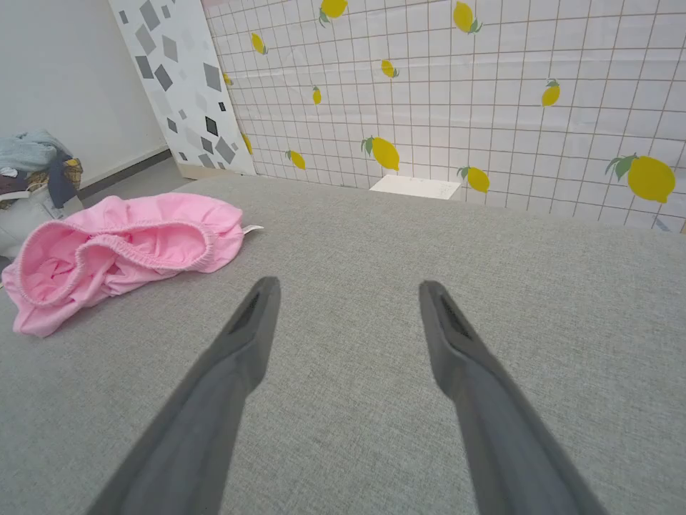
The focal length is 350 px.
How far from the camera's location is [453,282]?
283mm

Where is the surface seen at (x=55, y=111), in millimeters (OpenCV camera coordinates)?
(-1265, -644, 1499)

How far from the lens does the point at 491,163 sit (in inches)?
32.55

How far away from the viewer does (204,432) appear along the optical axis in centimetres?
6.4

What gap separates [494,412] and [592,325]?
0.21m

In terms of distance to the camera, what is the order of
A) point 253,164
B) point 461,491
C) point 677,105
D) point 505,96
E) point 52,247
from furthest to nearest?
point 253,164
point 505,96
point 677,105
point 52,247
point 461,491

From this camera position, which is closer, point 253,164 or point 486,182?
point 486,182

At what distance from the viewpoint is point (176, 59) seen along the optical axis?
1.21m

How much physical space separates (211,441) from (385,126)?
94.8 cm

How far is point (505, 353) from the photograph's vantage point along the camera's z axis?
0.731ft

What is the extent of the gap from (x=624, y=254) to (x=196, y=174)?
5.279 ft

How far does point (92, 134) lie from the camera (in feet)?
5.38

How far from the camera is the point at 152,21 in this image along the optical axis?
1.17 m

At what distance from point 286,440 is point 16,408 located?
0.23m

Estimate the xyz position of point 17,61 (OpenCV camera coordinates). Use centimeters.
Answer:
(-131.6, -79.5, 134.9)

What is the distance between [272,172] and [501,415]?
4.243ft

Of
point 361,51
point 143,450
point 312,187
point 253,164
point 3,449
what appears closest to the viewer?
point 143,450

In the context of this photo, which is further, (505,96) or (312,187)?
(505,96)

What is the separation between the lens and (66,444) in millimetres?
228

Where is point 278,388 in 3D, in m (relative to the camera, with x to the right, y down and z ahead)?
(-0.041, 0.085, 0.229)

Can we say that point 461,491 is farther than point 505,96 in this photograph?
No

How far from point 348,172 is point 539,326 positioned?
907 mm

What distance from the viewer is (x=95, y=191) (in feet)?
5.59
